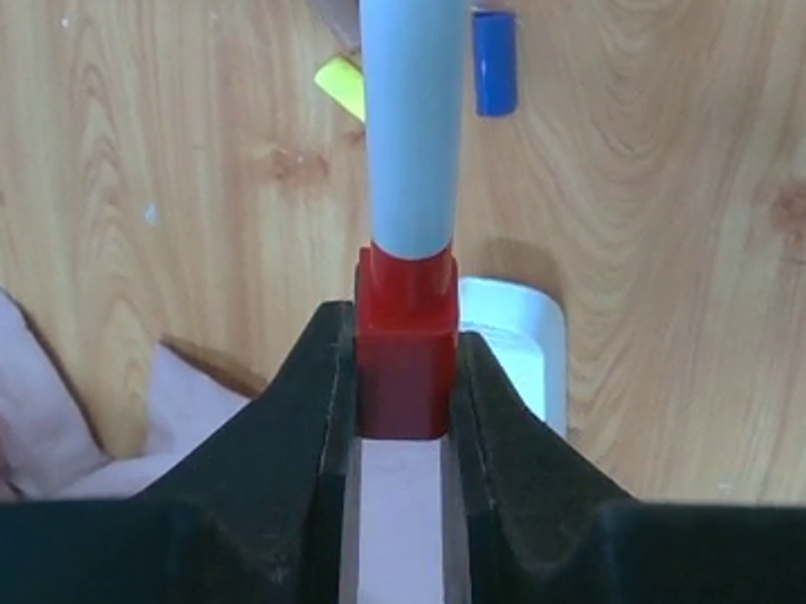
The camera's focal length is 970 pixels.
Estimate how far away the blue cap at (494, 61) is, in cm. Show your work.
Real size ≈ 3.1 cm
Endpoints: (493, 9), (496, 115)
Apparent size = √((496 - 493)² + (115 - 9)²) = 106 px
Distance from the camera = focal length · real size / apparent size = 970 · 3.1 / 106 = 28.4 cm
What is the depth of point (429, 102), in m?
0.085
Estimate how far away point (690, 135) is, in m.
0.271
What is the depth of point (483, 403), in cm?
10.5
